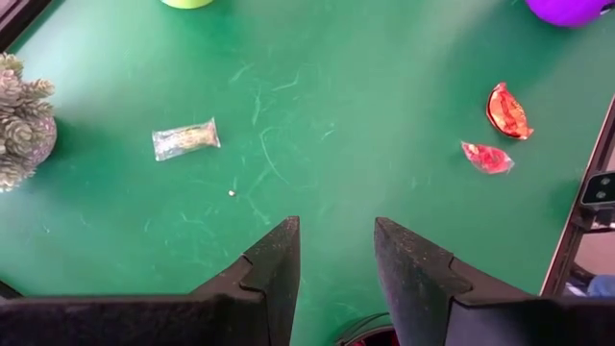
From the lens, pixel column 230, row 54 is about 41 centimetres away.
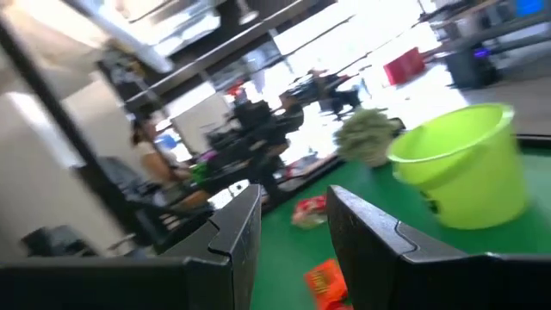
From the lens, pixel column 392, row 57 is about 416 centimetres away.
